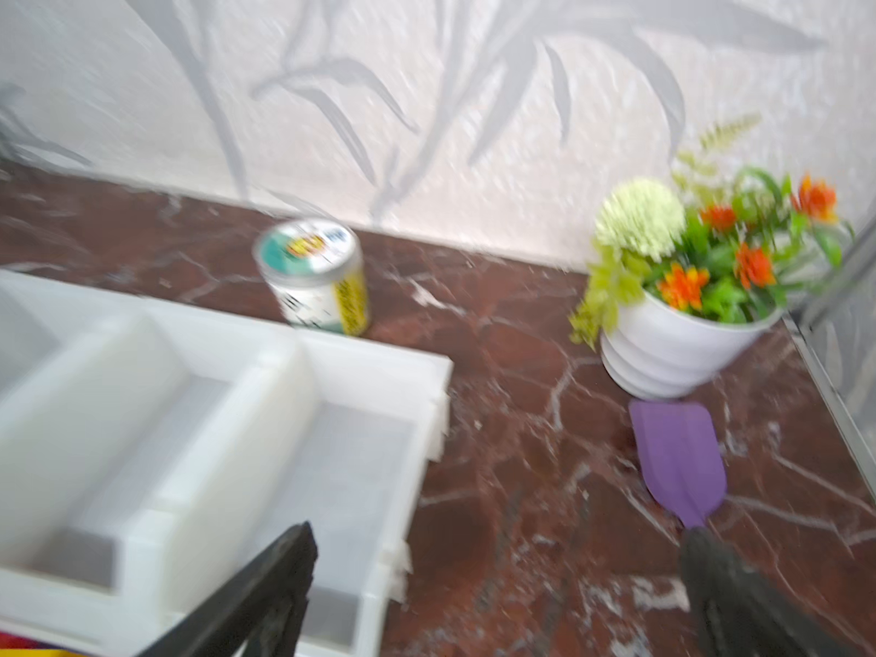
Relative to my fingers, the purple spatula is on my right.
